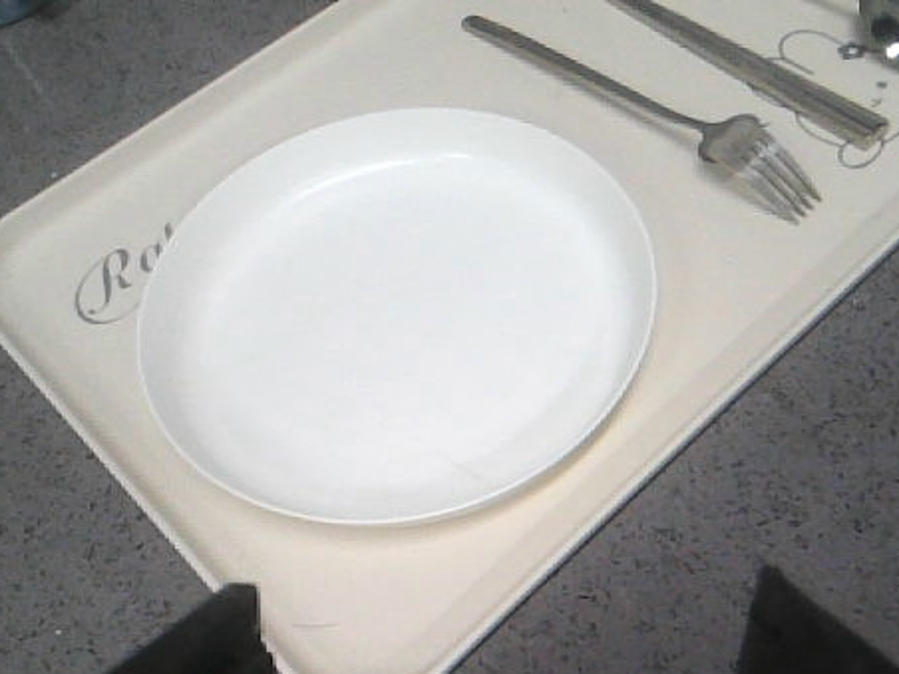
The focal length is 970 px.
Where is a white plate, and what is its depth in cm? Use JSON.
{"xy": [392, 319], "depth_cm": 36.5}
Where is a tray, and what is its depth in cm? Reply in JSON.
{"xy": [376, 611], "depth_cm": 30.6}
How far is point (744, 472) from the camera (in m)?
0.32
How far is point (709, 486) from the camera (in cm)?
31.8
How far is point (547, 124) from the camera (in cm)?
41.4
